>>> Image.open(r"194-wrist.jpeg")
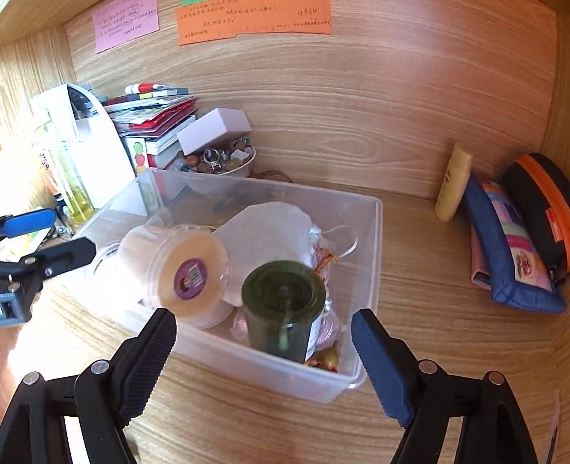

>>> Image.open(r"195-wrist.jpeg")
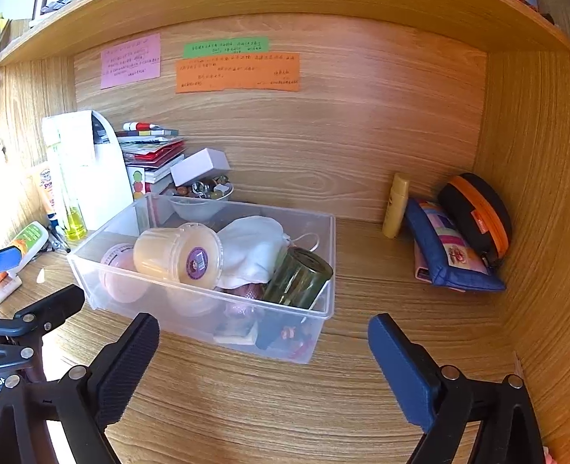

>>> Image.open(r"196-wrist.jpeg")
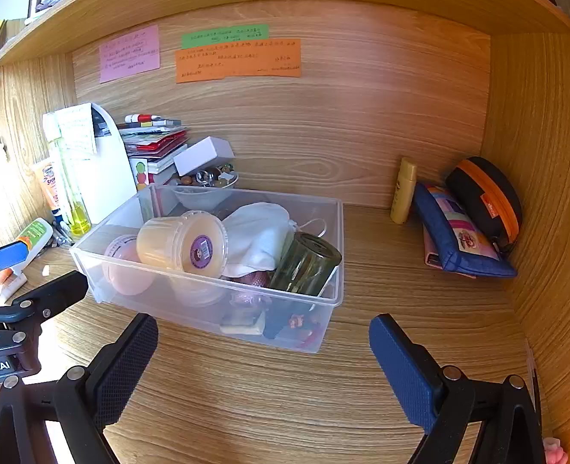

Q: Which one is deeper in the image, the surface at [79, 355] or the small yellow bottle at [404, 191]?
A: The small yellow bottle at [404, 191]
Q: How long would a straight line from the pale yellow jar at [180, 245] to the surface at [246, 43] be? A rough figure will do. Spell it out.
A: Three hundred thirty-two millimetres
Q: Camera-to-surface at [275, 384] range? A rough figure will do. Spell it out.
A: One hundred eighty-seven millimetres
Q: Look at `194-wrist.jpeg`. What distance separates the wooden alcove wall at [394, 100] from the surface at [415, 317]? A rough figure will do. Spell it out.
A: Two hundred forty-eight millimetres
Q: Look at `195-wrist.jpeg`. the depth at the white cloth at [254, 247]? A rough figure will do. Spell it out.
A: Two hundred thirty-four millimetres
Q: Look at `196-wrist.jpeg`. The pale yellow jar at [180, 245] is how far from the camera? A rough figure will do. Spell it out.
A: One hundred ninety-two millimetres
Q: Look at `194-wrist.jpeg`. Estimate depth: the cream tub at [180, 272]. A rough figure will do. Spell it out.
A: One hundred fifty-six millimetres
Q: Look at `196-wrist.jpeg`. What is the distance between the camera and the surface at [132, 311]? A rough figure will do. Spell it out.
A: Two hundred thirty-nine millimetres
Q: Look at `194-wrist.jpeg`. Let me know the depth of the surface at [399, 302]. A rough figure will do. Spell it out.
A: Two hundred twenty-seven millimetres
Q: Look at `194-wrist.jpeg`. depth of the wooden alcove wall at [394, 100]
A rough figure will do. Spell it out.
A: Two hundred eighty-one millimetres
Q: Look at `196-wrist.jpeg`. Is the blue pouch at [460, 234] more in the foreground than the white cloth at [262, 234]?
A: No
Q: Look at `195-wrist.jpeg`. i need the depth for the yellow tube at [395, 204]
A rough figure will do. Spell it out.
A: Three hundred eighty-three millimetres
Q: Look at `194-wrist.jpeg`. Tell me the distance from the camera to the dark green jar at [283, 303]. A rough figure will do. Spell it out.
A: One hundred nineteen millimetres
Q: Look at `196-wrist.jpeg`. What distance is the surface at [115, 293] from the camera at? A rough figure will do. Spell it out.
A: Two hundred twenty-seven millimetres
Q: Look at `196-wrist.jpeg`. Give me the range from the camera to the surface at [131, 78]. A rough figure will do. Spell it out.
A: Three hundred sixty-eight millimetres
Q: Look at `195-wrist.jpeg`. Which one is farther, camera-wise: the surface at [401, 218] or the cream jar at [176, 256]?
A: The surface at [401, 218]
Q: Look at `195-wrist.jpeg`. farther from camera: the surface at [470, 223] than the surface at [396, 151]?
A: No
